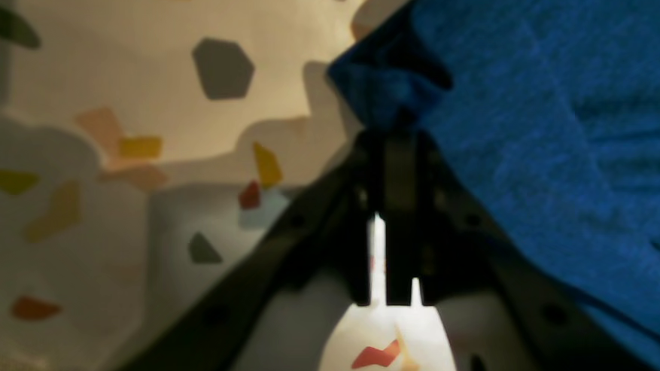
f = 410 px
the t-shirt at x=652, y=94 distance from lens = 12.4 centimeters
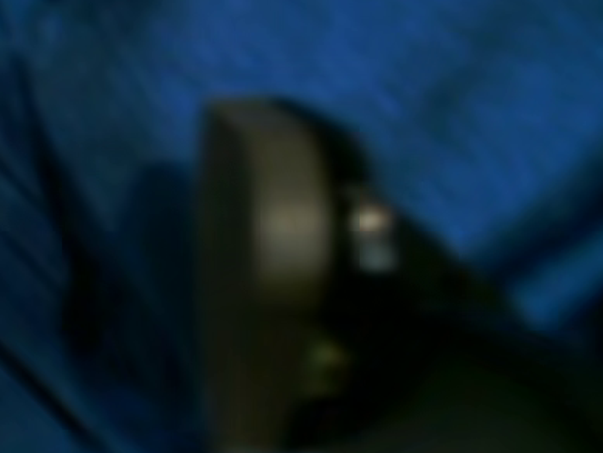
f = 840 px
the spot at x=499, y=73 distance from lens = 16.2 centimeters
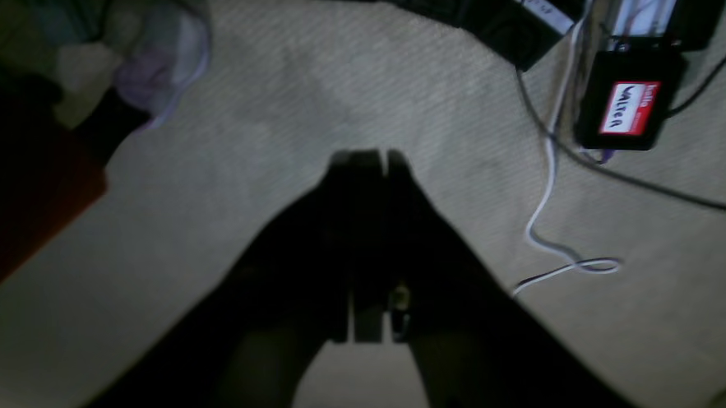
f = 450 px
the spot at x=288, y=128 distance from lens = 35.3 centimeters
